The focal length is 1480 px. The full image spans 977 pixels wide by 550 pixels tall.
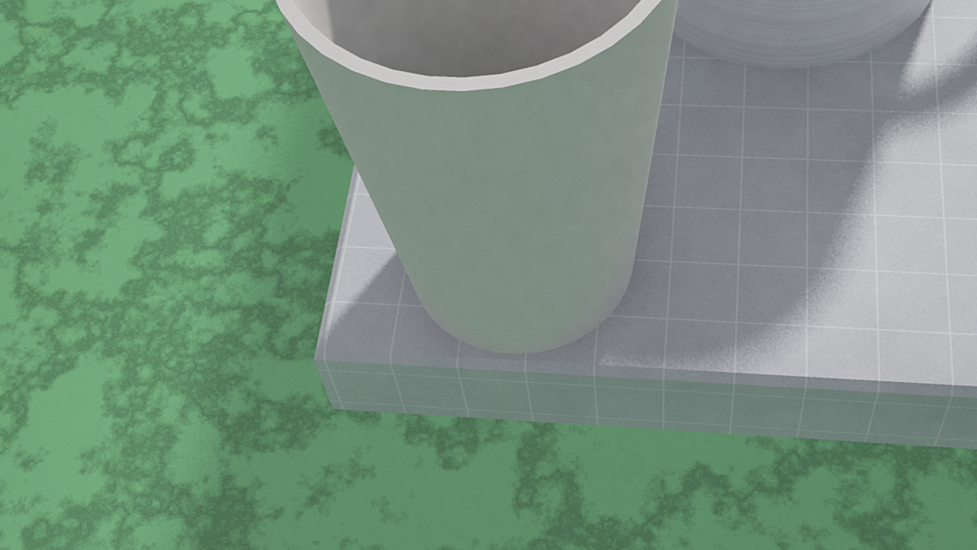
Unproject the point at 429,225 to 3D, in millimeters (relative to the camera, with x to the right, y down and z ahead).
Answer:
(-12, -10, 306)

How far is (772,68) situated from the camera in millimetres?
396

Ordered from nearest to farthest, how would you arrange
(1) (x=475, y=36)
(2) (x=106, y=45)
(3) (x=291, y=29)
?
(3) (x=291, y=29), (1) (x=475, y=36), (2) (x=106, y=45)

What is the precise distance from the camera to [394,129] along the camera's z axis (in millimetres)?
273

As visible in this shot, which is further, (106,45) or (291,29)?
(106,45)

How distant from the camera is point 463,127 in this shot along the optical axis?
26.6cm

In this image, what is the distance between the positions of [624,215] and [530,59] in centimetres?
5.3

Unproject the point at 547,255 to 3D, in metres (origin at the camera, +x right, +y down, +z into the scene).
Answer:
(0.013, -0.004, 0.313)

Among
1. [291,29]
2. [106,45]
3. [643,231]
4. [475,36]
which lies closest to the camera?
[291,29]

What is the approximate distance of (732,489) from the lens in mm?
1151

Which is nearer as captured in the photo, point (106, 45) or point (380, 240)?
point (380, 240)

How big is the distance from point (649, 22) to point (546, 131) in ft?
0.09

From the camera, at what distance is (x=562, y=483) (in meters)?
1.17

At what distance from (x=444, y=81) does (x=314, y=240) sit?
107.1 cm

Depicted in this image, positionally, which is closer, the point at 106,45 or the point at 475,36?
the point at 475,36

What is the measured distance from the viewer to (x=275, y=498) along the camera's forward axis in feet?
3.89

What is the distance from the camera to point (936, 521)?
112.1cm

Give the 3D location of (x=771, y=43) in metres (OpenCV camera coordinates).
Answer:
(0.074, -0.061, 0.388)

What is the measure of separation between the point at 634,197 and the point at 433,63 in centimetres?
6.1

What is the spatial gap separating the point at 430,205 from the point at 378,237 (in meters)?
0.08

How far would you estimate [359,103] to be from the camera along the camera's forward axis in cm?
27.1

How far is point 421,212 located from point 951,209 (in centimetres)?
14.4

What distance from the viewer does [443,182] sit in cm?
28.6
